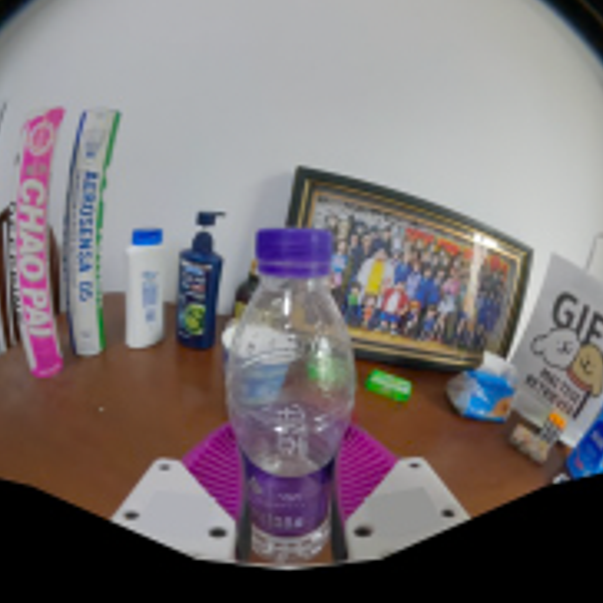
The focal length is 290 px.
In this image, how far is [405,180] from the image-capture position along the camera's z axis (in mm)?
559

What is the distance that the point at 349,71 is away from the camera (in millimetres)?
470

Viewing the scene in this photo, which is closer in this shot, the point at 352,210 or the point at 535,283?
the point at 352,210

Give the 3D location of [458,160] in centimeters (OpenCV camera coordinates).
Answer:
(36.9, -32.8, 54.0)

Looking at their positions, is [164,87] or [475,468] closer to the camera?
[475,468]

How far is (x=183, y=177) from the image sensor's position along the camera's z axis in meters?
0.541

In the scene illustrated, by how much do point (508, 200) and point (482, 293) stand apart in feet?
0.884

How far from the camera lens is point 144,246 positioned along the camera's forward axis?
0.391m

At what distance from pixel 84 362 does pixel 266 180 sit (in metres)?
0.483

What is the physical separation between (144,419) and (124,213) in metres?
0.481

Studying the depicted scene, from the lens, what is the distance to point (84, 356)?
36.7cm

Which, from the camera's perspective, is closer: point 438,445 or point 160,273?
point 438,445

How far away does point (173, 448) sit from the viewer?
278mm

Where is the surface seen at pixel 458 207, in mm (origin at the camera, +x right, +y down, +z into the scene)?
(369, -221, 578)

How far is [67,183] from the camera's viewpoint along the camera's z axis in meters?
0.277

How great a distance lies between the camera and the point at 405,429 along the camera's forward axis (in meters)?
0.402

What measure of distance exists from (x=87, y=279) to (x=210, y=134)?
0.385m

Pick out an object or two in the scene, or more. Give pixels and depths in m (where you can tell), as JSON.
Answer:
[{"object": "desk", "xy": [84, 435], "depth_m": 0.240}, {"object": "clear bottle", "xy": [286, 385]}, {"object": "framed photograph", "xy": [409, 270], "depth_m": 0.557}, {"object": "pale wall", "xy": [415, 71]}, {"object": "books", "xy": [67, 236], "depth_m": 0.301}]
